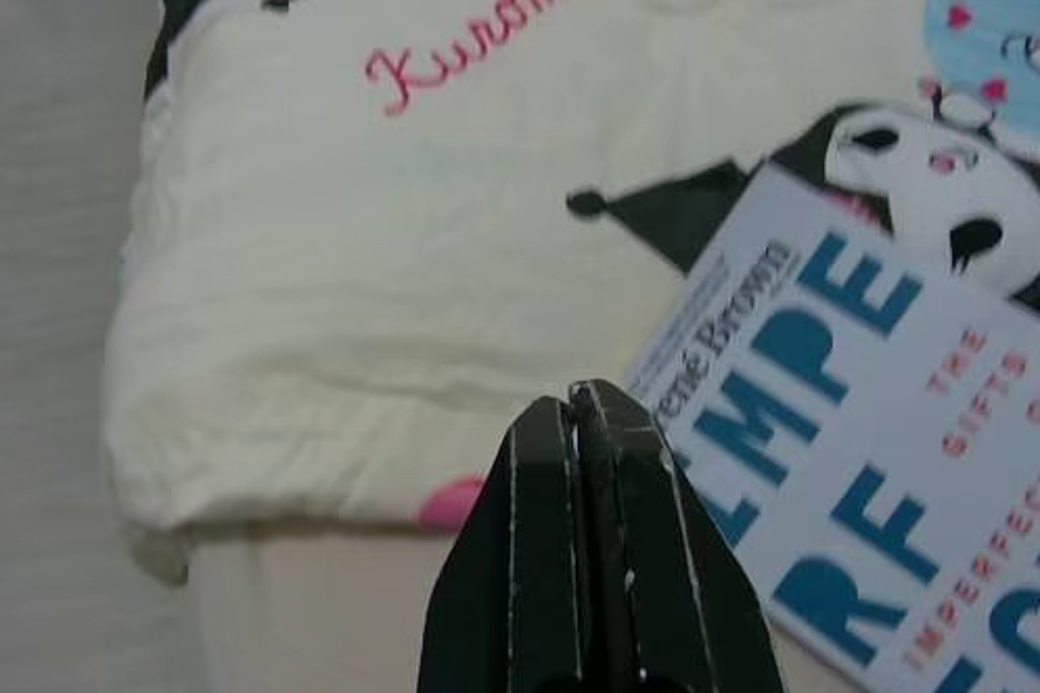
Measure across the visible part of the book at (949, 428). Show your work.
Physical span ≈ 13.9 cm
Opposite edges: (795, 635), (1035, 315)
Span in the image = √((1035 - 795)² + (635 - 315)²) = 400 px
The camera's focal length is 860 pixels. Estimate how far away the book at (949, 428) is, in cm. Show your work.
Depth = focal length · physical span / span in the image = 860 · 13.9 / 400 = 29.9 cm
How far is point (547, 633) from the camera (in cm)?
6.8
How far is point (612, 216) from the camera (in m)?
0.38
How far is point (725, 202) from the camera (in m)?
0.38
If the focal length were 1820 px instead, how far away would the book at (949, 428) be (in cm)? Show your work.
Depth = focal length · physical span / span in the image = 1820 · 13.9 / 400 = 63.2 cm
